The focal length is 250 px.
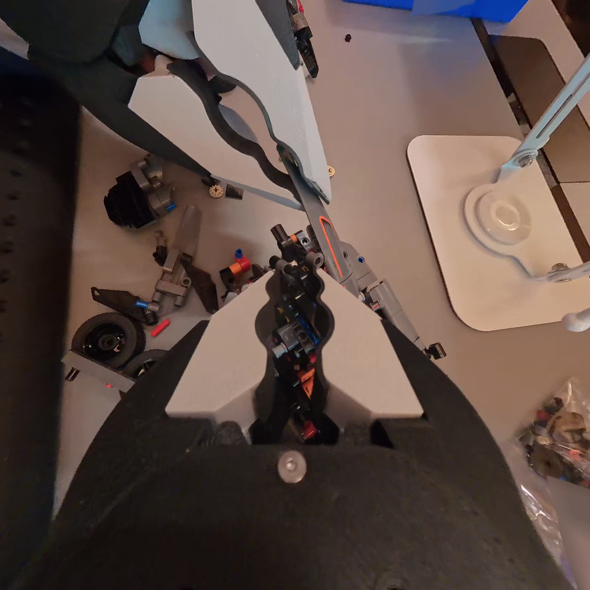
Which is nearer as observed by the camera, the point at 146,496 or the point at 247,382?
the point at 146,496

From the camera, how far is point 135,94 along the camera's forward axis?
4.07 inches

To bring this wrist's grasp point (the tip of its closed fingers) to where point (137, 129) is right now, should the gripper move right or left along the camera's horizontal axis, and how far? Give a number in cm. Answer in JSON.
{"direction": "left", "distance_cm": 7.2}

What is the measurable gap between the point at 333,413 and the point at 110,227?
23.8 centimetres

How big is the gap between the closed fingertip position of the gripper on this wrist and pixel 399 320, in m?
0.079

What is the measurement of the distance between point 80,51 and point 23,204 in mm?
160

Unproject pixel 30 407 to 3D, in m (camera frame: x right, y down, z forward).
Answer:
(-0.170, 0.072, 0.159)

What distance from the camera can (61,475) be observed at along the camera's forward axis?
0.538ft

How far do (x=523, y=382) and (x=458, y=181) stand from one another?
0.214m

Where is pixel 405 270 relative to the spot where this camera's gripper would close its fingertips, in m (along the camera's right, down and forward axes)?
(0.107, -0.009, 0.088)

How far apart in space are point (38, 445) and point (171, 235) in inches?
6.65

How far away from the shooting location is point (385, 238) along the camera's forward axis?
247 millimetres

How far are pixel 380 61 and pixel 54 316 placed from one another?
1.450 ft

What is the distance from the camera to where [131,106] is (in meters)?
0.106

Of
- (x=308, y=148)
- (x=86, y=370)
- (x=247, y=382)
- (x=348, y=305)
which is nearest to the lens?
(x=247, y=382)

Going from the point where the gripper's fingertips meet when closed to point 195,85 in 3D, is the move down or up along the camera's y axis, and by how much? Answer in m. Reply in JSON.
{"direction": "up", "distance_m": 0.073}

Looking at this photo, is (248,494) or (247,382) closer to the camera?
(248,494)

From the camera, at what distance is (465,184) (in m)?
0.275

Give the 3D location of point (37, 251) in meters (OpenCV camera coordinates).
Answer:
(-0.190, -0.032, 0.182)

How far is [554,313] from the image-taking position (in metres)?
0.246

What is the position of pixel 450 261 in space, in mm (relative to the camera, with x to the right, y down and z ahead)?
(155, -33, 246)

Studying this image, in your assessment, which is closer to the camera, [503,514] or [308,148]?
[503,514]

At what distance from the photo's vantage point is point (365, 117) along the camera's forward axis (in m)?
0.286

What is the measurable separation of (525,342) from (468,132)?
0.251 metres

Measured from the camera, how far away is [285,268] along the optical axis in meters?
0.143

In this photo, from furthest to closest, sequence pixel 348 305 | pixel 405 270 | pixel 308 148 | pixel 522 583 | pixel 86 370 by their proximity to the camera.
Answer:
pixel 405 270, pixel 86 370, pixel 308 148, pixel 348 305, pixel 522 583

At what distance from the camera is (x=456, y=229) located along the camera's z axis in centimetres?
25.7
